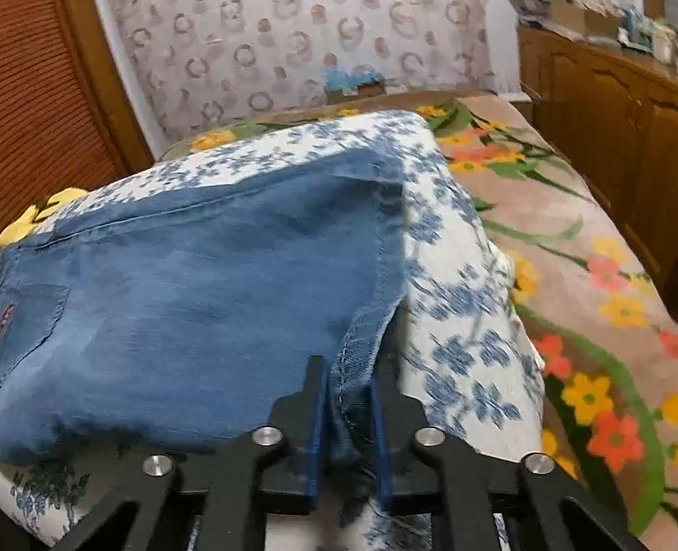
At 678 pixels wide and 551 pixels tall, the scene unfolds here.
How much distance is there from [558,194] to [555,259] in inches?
9.34

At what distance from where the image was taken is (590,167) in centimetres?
126.7

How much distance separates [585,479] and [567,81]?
1.693 meters

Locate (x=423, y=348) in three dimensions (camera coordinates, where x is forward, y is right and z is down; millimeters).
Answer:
(202, 49, 42)

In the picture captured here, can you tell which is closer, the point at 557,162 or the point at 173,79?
the point at 557,162

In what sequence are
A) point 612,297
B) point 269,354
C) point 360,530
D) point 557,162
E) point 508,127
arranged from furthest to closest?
point 508,127
point 557,162
point 612,297
point 269,354
point 360,530

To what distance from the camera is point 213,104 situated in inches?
77.72

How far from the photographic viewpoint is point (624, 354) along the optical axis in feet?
1.195

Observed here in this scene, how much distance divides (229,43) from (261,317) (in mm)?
2133

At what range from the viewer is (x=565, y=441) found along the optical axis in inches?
12.67

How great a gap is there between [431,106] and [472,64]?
87.7cm

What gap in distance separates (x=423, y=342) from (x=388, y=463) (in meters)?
0.140

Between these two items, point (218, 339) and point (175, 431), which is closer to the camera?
point (175, 431)

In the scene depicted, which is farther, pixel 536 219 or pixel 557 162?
pixel 557 162

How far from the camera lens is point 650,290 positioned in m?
0.418

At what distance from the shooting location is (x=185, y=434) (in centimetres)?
13.5

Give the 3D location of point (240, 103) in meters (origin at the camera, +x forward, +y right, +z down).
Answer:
(1.972, -0.607, -1.052)

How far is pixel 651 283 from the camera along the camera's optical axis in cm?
42.9

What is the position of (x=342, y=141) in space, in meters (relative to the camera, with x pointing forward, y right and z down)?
(0.447, 0.004, -0.174)

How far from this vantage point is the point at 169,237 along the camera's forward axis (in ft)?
0.832

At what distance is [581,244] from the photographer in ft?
1.747

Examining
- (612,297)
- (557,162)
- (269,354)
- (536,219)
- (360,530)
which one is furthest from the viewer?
(557,162)

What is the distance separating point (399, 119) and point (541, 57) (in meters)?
1.656
